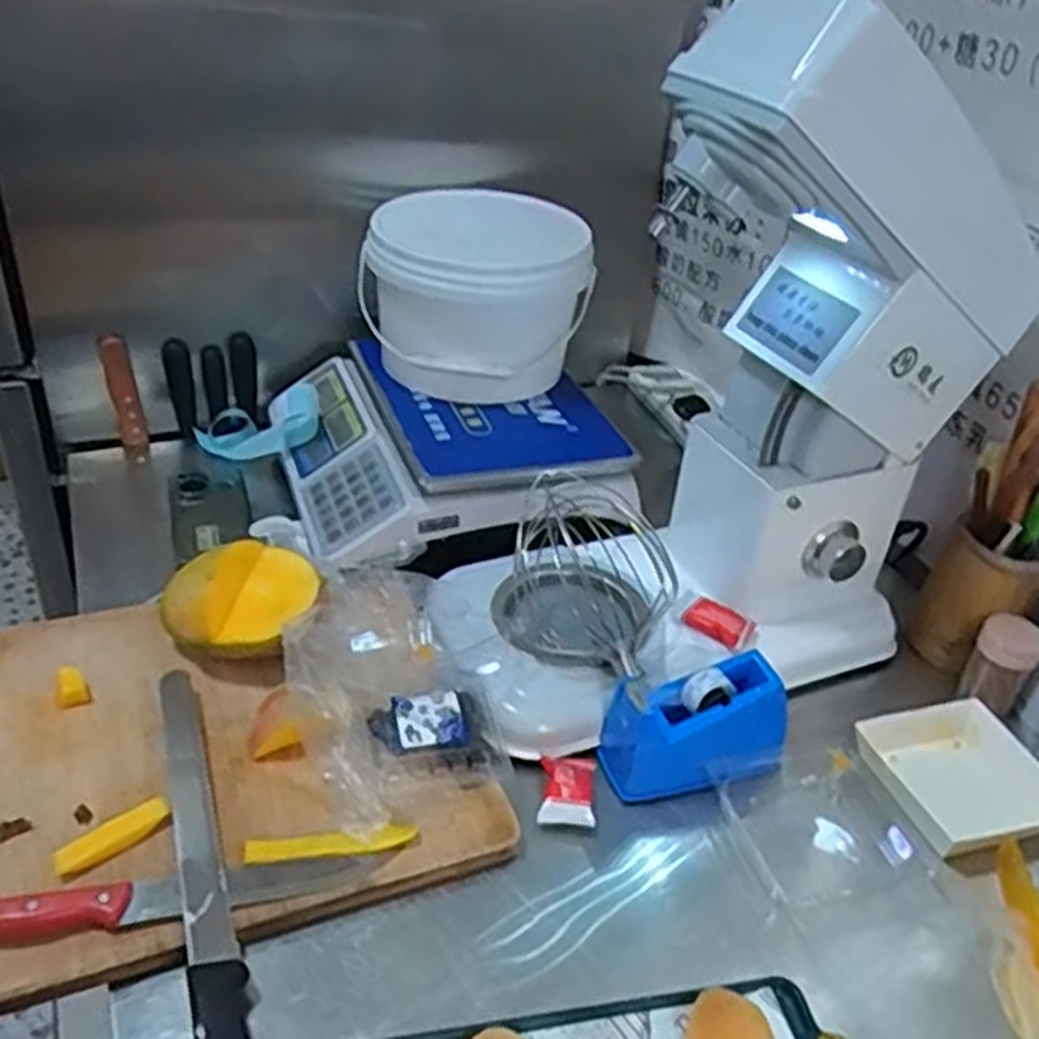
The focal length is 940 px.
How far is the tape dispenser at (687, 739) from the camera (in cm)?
73.7
